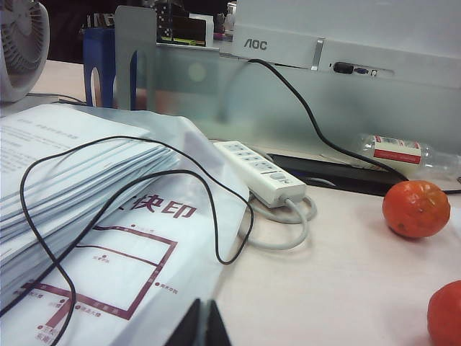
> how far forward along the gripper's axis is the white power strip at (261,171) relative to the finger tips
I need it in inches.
Approx. 14.0 inches.
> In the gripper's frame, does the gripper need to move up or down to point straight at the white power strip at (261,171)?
The gripper should go down.
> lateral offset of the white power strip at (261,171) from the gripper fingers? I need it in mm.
Looks like 42 millimetres right.
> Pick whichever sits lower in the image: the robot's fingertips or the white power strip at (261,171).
The robot's fingertips are lower in the image.
